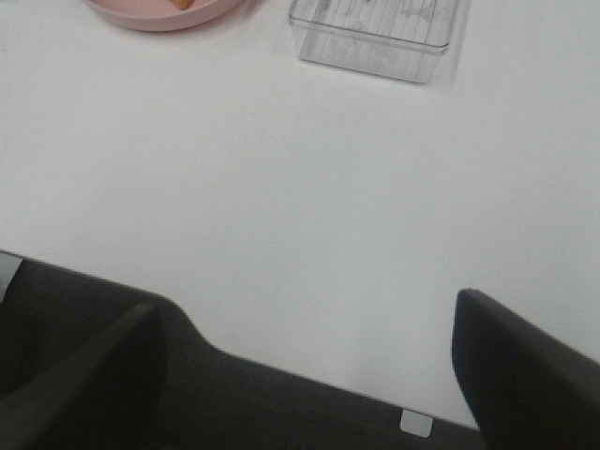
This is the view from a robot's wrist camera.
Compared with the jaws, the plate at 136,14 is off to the left.
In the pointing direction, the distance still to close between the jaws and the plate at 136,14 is 38.7 centimetres.
